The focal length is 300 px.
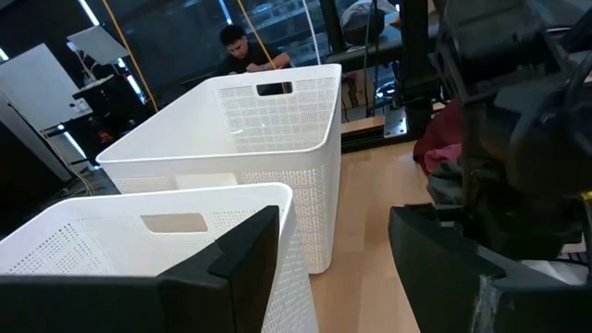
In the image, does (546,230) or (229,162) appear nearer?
(546,230)

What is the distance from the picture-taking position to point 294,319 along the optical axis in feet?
0.707

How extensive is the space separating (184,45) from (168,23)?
10.88 inches

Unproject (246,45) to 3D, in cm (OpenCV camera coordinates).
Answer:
(-44.3, -105.5, 254.4)

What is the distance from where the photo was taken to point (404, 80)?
23.07 inches

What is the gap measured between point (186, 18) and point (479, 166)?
144.52 inches

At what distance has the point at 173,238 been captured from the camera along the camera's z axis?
1.065 feet

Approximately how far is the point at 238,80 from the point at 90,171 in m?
3.701

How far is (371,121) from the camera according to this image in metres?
0.798

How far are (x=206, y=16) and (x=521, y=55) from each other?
356.5cm

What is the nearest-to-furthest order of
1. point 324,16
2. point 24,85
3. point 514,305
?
1. point 514,305
2. point 324,16
3. point 24,85

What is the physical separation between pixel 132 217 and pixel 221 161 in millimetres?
114

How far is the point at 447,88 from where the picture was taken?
0.878 ft

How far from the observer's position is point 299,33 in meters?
3.172

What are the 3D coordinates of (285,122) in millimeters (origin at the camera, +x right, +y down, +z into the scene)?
(-29, -105, 669)

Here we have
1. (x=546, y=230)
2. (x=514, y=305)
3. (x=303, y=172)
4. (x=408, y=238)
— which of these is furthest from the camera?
(x=303, y=172)

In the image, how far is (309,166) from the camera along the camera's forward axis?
325 mm

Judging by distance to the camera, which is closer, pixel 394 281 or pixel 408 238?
pixel 408 238

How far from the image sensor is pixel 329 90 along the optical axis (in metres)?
0.621

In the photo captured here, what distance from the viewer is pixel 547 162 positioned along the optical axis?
18.4 centimetres

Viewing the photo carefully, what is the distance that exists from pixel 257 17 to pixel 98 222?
3.292 meters

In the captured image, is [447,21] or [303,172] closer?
[447,21]

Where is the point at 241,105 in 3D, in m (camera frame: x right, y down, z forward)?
(-0.127, -0.143, 0.673)
